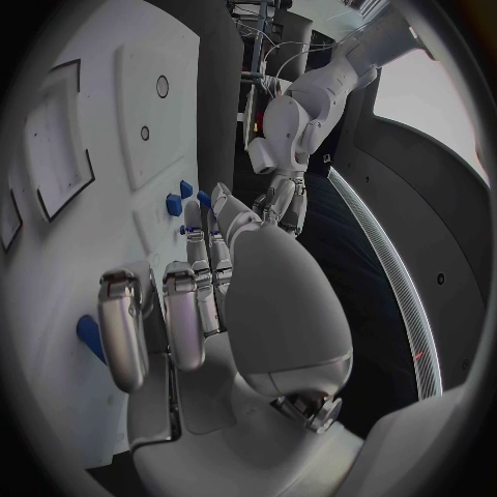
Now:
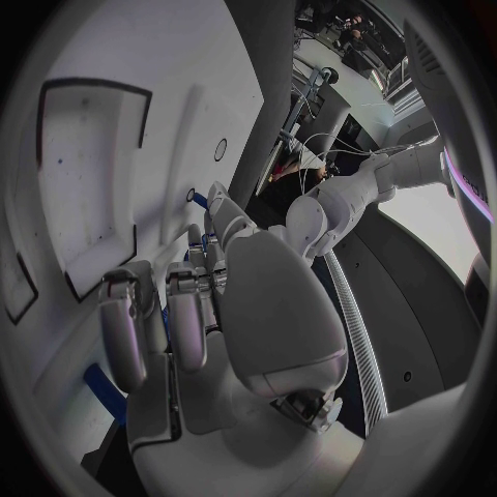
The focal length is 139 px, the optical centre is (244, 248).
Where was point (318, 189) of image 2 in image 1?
[291, 90]
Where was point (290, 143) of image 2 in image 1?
[262, 82]
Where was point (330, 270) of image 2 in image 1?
[340, 192]
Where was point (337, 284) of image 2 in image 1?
[350, 204]
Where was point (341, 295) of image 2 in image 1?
[357, 214]
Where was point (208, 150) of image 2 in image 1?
[150, 90]
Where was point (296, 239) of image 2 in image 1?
[278, 141]
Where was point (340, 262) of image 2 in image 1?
[348, 181]
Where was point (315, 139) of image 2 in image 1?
[287, 67]
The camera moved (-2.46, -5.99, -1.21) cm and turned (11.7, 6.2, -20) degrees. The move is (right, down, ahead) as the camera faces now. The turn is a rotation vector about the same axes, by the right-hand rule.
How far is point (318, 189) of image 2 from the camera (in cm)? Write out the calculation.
In image 1: (291, 90)
Lens distortion: too large to triangulate
Depth ≈ 27.4 cm
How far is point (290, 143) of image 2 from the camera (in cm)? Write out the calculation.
In image 1: (262, 82)
Lens distortion: too large to triangulate
Depth ≈ 103.8 cm
